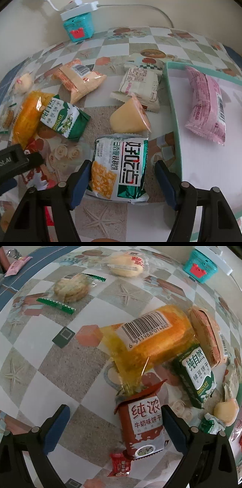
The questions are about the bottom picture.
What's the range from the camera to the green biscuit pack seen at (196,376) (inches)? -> approximately 4.4 inches
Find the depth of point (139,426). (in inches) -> approximately 3.6 inches
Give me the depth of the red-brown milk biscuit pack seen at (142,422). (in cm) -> approximately 9.3 centimetres
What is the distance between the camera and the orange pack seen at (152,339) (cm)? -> approximately 9.5 centimetres
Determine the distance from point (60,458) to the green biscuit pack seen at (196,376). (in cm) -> approximately 19.5 centimetres
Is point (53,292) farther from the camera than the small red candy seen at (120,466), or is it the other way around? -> point (53,292)
